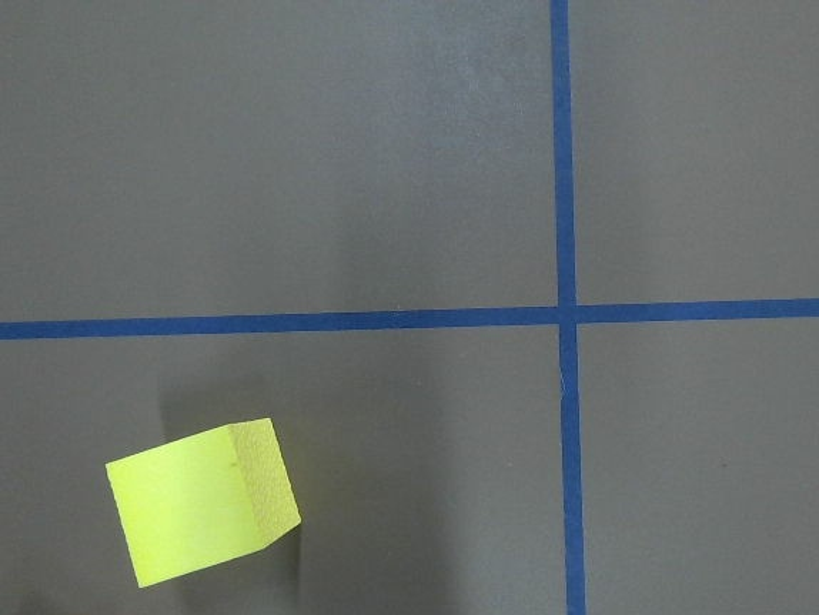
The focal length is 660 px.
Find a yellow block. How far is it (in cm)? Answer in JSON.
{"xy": [204, 500], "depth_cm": 30.1}
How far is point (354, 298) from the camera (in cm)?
36.5
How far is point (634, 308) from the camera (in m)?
0.36
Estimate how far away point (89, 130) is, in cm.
37.7
